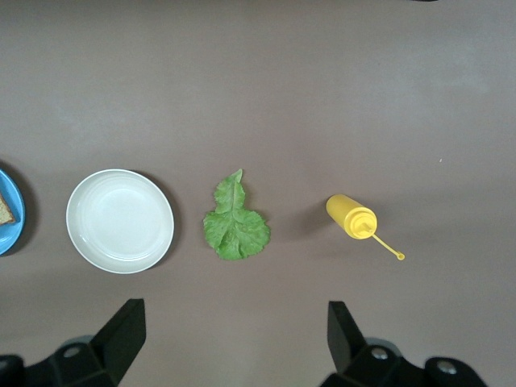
Which appears later when sweeping across the photo from right to left, the yellow squeeze bottle at (355, 218) or the green lettuce leaf? Return JSON.
Answer:
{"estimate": "the green lettuce leaf"}
Nudge the green lettuce leaf a little leftward in the picture: are the yellow squeeze bottle at (355, 218) and the green lettuce leaf then closer together or further apart? Return JSON.
Answer:
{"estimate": "further apart"}
